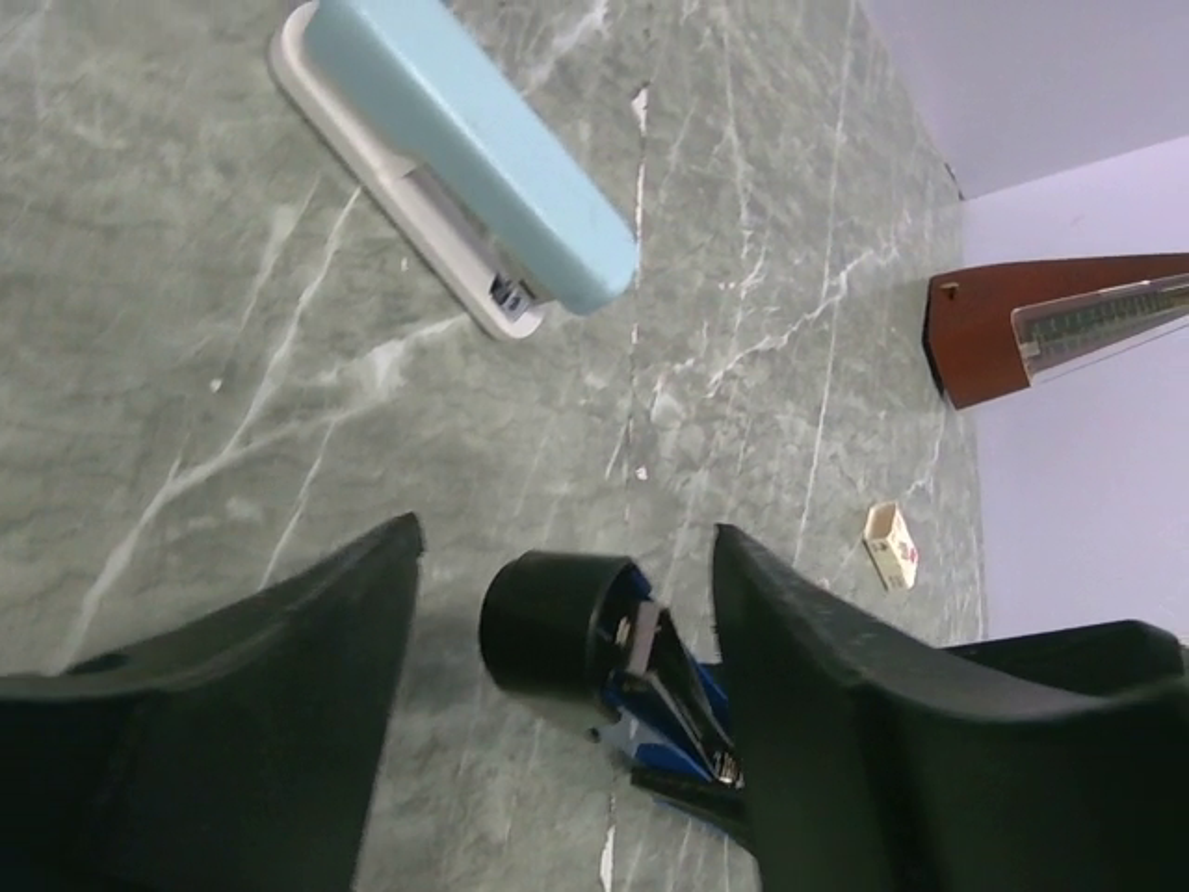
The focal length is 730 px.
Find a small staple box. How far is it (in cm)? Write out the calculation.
Location: (885, 537)
Endpoints: (874, 505), (907, 588)
Apparent size = sqrt((907 - 874)^2 + (588 - 505)^2) = 89 px
Physical size ≈ 6.0 cm
Depth = focal length * physical size / apparent size = 730 * 6.0 / 89 = 49.2 cm
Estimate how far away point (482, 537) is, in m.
0.222
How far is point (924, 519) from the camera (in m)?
0.578
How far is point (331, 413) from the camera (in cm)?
18.7
